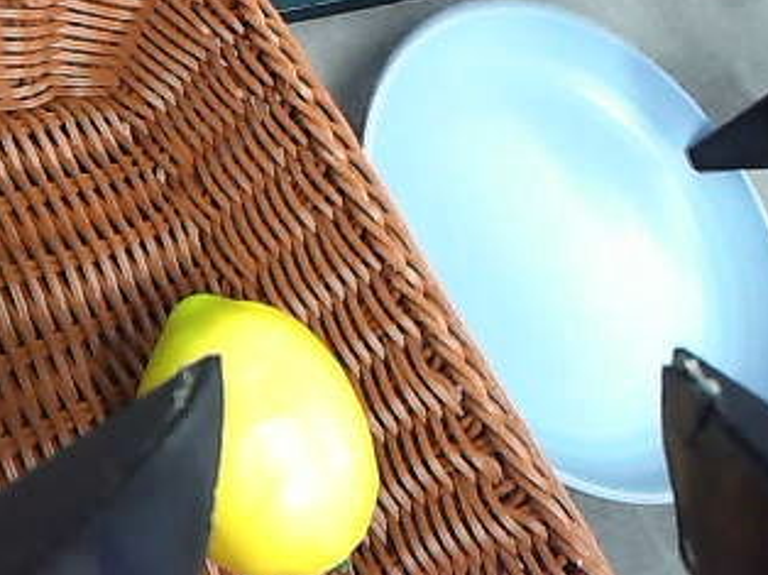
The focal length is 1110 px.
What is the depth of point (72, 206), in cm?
34.0
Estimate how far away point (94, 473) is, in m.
0.099
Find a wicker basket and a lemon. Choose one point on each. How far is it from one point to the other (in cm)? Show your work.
Wicker basket: at (13, 311), depth ≈ 31.5 cm
Lemon: at (270, 434), depth ≈ 27.7 cm
Difference across the image ≈ 8.2 cm
Depth difference = 31.5 - 27.7 = 3.8 cm
Distance = √(difference across the image² + depth difference²) = √(8.2² + 3.8²) = 9.0 cm
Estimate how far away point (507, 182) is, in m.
0.446
